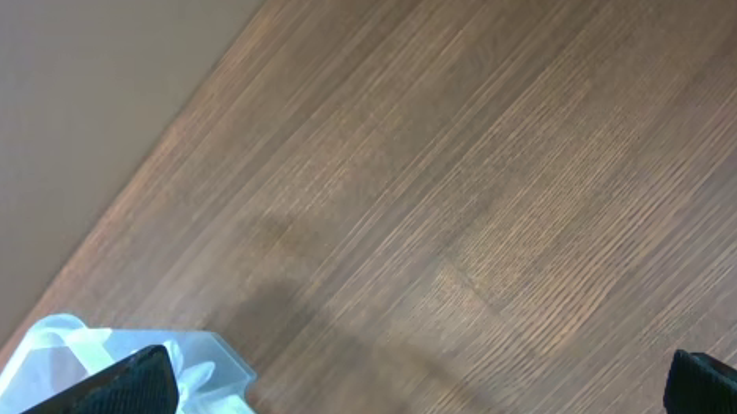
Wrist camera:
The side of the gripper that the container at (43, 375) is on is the left.
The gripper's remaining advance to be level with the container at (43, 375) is 17.2 cm.
